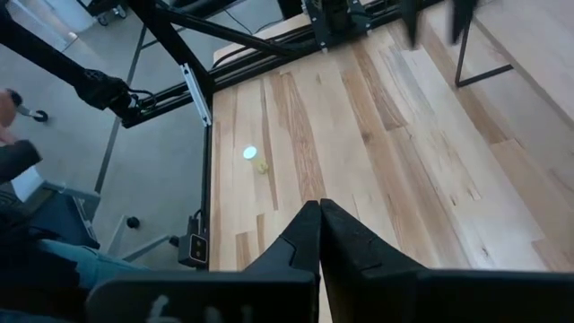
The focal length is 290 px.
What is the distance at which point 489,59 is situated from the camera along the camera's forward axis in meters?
0.53

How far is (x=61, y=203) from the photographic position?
1.34 m

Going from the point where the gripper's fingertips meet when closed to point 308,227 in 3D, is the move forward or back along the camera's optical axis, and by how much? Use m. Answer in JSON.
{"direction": "back", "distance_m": 0.029}

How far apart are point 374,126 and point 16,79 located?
219.51 inches

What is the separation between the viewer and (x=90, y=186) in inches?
91.16

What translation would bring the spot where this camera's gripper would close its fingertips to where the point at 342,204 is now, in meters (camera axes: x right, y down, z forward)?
(0.077, 0.047, 0.385)

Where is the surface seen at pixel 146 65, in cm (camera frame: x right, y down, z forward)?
(-151.5, -106.1, 306.7)

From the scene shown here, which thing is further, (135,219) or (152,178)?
(152,178)

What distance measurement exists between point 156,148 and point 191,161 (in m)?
0.42

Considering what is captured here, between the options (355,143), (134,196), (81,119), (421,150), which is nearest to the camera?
(421,150)

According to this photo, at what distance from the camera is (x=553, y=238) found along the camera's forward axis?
0.36 m

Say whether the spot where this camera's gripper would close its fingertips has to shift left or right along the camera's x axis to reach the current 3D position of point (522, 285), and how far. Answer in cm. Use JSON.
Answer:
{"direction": "right", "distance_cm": 1.8}

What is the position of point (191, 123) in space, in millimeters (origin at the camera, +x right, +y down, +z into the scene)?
(-758, -324, 2246)

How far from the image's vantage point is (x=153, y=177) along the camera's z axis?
2086 millimetres

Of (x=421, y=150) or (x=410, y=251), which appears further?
(x=421, y=150)

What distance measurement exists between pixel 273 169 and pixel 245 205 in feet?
0.30

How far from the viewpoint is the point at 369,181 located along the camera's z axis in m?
0.50

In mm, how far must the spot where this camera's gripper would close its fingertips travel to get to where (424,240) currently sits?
371

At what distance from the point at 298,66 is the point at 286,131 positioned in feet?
0.65

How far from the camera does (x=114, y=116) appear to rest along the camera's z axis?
2.75 meters

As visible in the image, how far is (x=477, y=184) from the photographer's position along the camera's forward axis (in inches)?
16.93

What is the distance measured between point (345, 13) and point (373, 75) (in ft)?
0.54

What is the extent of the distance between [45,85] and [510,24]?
4929 millimetres

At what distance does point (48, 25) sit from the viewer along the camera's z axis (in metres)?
3.93

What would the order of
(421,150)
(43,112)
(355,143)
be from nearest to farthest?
(421,150) → (355,143) → (43,112)

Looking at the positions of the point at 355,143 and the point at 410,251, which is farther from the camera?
the point at 355,143

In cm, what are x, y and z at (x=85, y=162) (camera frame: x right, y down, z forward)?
(-177.7, -2.3, 251.7)
